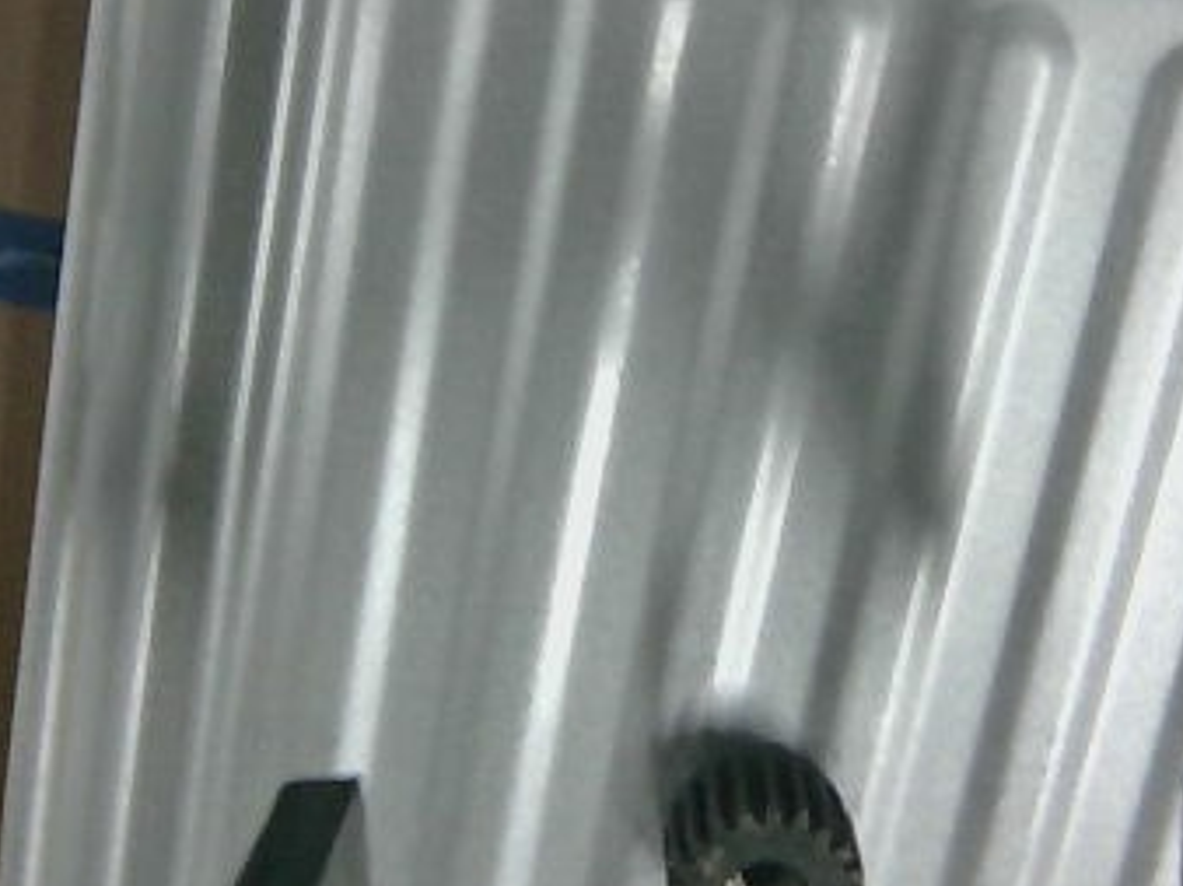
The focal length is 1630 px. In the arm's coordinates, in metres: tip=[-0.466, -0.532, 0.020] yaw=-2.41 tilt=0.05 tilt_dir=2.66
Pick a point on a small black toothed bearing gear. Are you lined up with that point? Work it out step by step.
Small black toothed bearing gear: at (761, 842)
Spot straight below the gripper: (748, 722)
Offset right in the picture ≈ 0.000 m
Offset up in the picture ≈ -0.007 m
Picture right, in the arm's axes = (cos(yaw), sin(yaw)) = (cos(-2.41), sin(-2.41)) = (-0.744, -0.668)
Picture up, in the arm's axes = (-sin(yaw), cos(yaw)) = (0.668, -0.744)
Move = offset right × picture right + offset up × picture up = 0.000 × (-0.744, -0.668) + (-0.007) × (0.668, -0.744) = (-0.005, 0.005) m
Target = tip + move = (-0.466, -0.532) + (-0.005, 0.005) = (-0.471, -0.527) m
Distance to move = √((-0.005)² + 0.005²) = 0.007 m
Lined up (within 0.02 m)? 0.007 < 0.02, so yes
